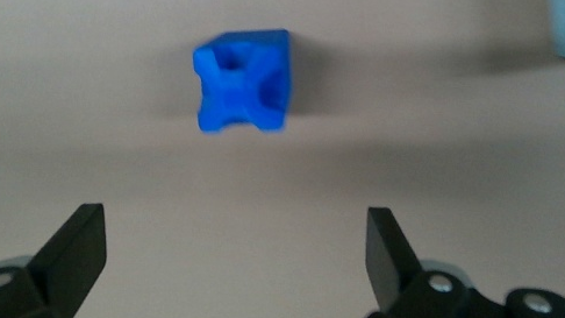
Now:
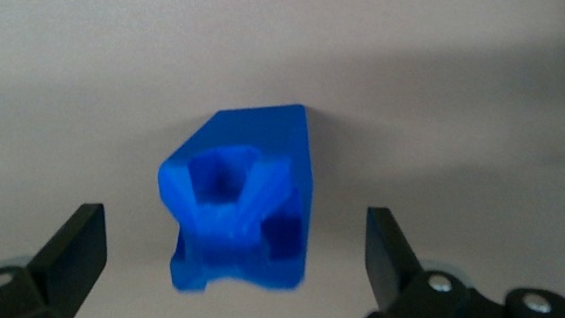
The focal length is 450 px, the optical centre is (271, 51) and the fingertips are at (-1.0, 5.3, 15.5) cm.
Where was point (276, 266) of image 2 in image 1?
[268, 112]
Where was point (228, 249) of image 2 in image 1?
[239, 98]
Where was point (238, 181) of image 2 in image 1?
[245, 59]
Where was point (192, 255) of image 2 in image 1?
[216, 101]
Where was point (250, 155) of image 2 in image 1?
[252, 47]
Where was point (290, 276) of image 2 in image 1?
[276, 122]
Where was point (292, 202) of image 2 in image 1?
[278, 78]
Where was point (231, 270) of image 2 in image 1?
[239, 115]
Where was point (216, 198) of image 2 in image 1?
[231, 67]
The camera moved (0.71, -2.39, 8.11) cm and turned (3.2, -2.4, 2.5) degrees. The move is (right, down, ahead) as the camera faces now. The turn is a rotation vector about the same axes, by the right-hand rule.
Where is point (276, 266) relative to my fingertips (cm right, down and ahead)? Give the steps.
Same point in image 1: (268, 112)
Lens distortion: small
Corrected for the turn = (268, 112) rotated by (-3.2, 2.4, -2.5) degrees = (290, 138)
Disparity in y = 138 - 266 = -128 px
Pixels from centre = 138 - 51 = 87 px
Depth = (focal length * move down - pixels from centre * move ahead) / disparity = (450 * (-2.39) - 87 * 8.11) / (-128) = (-1075.5 - 705.57) / (-128) = -1781.07 / (-128) = 13.9 cm
Right of the camera = (x - centre x) * depth / focal length = (276 - 271) * 13.9 / 450 = 0.2 cm
Down from the camera = (y - centre y) * depth / focal length = (266 - 51) * 13.9 / 450 = 6.6 cm
From the fingertips = (right, down, depth) - fingertips = (0.2, 6.6, 13.9) - (-1.0, 5.3, 15.5) = (1.2, 1.3, -1.6) cm
If I closed now, would that point be between the fingertips? maybe
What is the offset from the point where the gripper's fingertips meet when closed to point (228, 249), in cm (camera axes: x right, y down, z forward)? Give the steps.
Same point in image 1: (239, 98)
Lens distortion: small
Corrected for the turn = (239, 98) rotated by (-3.2, 2.4, -2.5) degrees = (260, 124)
Disparity in y = 124 - 249 = -125 px
Pixels from centre = 124 - 51 = 73 px
Depth = (focal length * move down - pixels from centre * move ahead) / disparity = (450 * (-2.39) - 73 * 8.11) / (-125) = (-1075.5 - 592.03) / (-125) = -1667.53 / (-125) = 13.3 cm
Right of the camera = (x - centre x) * depth / focal length = (228 - 271) * 13.3 / 450 = -1.3 cm
Down from the camera = (y - centre y) * depth / focal length = (249 - 51) * 13.3 / 450 = 5.9 cm
From the fingertips = (right, down, depth) - fingertips = (-1.3, 5.9, 13.3) - (-1.0, 5.3, 15.5) = (-0.3, 0.6, -2.2) cm
If I closed now, would that point be between the fingertips? yes
